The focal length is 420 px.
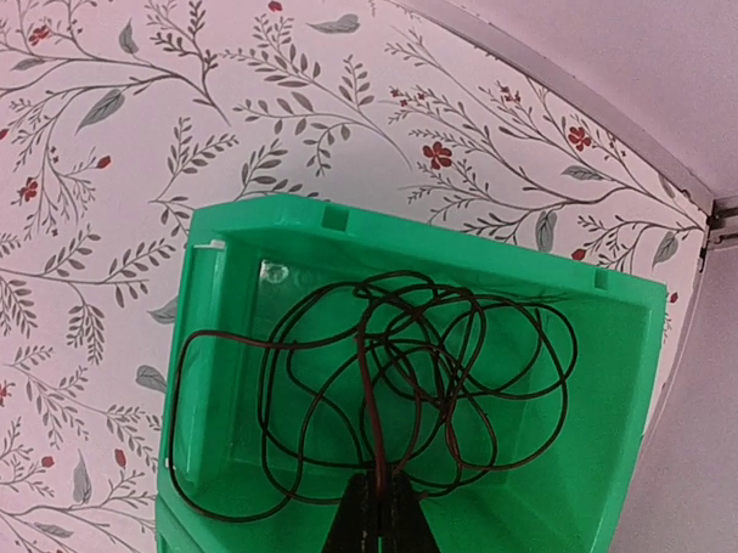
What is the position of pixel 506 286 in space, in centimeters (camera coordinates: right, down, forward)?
(4.9, 0.3, 14.2)

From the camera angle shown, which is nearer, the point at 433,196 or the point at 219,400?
the point at 219,400

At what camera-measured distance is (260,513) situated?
0.132m

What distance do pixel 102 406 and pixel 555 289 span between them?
0.208 meters

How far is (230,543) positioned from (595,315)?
15.6cm

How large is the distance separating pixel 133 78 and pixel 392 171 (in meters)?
0.149

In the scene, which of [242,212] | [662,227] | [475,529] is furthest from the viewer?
[662,227]

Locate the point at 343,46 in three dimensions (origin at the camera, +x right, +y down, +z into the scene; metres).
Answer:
(-0.014, -0.122, 0.196)

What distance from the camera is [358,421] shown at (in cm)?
18.6

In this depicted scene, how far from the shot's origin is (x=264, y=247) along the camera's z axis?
0.158m

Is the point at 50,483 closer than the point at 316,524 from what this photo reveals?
No

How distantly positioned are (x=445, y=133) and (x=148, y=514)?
25.2cm

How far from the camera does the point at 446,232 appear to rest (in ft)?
0.383

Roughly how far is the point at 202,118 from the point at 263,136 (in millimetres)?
34

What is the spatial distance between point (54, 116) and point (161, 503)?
0.205 m

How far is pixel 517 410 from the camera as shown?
0.193 m

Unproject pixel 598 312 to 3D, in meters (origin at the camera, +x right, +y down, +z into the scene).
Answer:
(0.090, 0.014, 0.145)

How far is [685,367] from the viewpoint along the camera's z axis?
262 mm

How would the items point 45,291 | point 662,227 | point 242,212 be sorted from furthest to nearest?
point 662,227, point 45,291, point 242,212

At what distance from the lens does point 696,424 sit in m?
0.227

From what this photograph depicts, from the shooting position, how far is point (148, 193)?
179 millimetres

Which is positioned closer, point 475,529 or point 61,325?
point 475,529

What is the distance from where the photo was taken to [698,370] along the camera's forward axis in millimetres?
247
